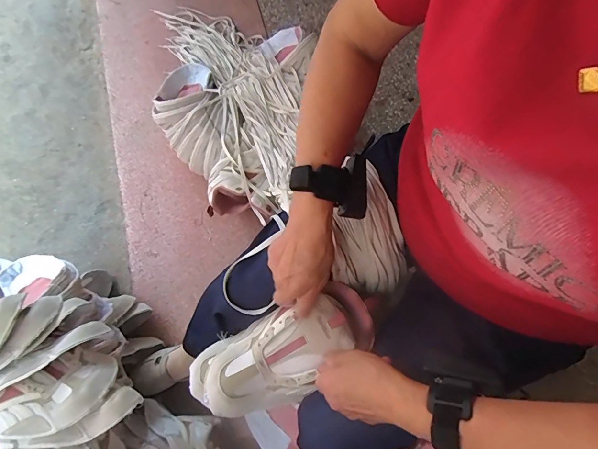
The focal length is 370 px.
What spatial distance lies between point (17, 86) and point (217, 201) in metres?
0.99

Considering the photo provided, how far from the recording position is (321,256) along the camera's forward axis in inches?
15.86

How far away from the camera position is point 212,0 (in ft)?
4.14

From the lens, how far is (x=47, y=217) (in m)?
1.10

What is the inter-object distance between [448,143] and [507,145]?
1.76 inches

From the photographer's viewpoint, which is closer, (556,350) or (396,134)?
(556,350)

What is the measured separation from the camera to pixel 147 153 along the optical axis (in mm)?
1074

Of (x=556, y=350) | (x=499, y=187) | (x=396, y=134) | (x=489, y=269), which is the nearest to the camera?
(x=499, y=187)

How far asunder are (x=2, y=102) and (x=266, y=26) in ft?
3.15

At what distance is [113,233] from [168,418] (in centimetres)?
52.0

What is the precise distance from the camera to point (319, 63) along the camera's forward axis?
0.37 metres

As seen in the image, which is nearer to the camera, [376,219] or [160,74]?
[376,219]

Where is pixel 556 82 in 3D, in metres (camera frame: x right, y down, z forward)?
(0.135, -0.074, 0.194)

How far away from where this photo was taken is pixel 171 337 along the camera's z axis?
911mm

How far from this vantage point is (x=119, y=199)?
1053 mm

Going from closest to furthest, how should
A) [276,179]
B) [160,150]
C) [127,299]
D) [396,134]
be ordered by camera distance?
[396,134]
[276,179]
[127,299]
[160,150]

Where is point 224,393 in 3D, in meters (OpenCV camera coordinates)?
(-0.090, 0.203, 0.446)

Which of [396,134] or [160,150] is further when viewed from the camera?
[160,150]

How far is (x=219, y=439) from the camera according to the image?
78.6 cm

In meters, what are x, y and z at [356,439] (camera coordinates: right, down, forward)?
(0.066, 0.248, 0.427)

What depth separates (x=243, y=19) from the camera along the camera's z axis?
4.145 ft

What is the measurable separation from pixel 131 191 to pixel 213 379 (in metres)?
0.74

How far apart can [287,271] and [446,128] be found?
0.759 feet
